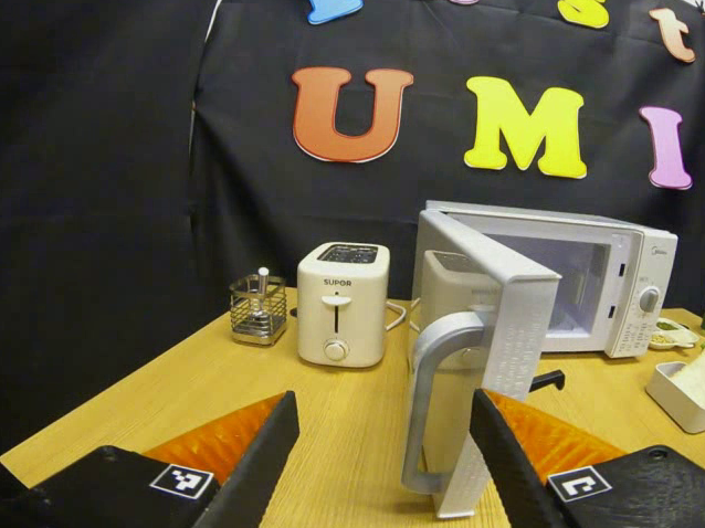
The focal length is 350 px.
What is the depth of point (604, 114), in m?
0.841
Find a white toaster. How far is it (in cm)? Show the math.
Location: (343, 271)
Opposite edges: (299, 301), (385, 306)
Span in the image = √((385 - 299)² + (306 - 301)²) = 86 px
True span ≈ 11.7 cm
Distance = focal length × true span / span in the image = 350 × 11.7 / 86 = 47.6 cm
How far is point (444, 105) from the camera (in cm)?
86.4
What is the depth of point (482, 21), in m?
0.822
